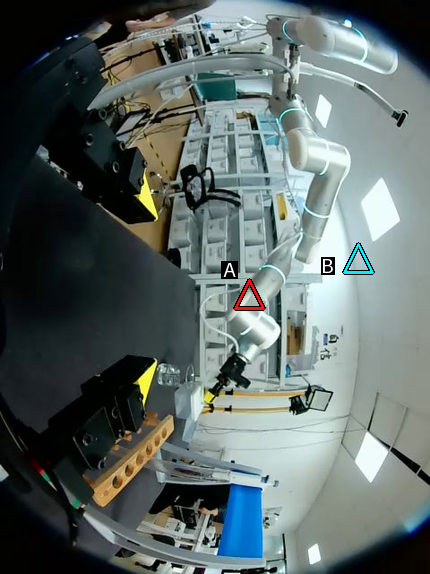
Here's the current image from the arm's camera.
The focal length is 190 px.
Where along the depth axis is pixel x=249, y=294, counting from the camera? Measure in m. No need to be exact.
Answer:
Pixel x=249, y=294 sits 0.6 metres from the camera.
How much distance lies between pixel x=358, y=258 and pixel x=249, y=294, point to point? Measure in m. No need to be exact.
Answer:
Pixel x=358, y=258 and pixel x=249, y=294 are 2.5 metres apart.
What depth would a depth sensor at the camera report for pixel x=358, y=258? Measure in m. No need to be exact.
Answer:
The photo places pixel x=358, y=258 at a depth of 2.2 metres.
